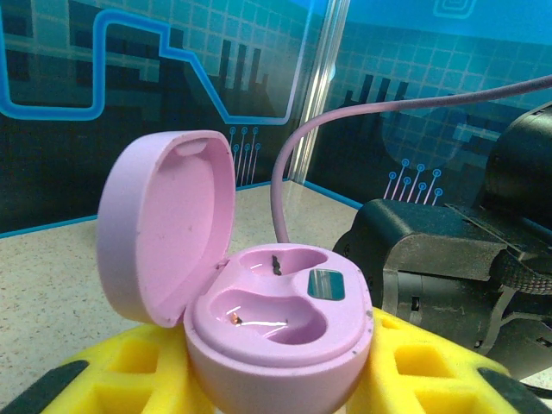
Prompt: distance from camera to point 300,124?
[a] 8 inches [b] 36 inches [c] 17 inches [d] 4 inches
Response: [b] 36 inches

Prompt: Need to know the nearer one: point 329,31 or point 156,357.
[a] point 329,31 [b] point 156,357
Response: [b] point 156,357

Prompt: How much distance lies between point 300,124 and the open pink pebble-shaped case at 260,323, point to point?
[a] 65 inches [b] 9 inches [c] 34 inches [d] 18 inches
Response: [c] 34 inches

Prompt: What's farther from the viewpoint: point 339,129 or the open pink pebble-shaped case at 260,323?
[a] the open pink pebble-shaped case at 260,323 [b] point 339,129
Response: [b] point 339,129

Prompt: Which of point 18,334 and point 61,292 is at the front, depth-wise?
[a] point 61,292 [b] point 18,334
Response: [b] point 18,334

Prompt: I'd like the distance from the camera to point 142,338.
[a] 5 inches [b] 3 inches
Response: [b] 3 inches

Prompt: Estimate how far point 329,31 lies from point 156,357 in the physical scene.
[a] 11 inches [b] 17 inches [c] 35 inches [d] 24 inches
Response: [c] 35 inches

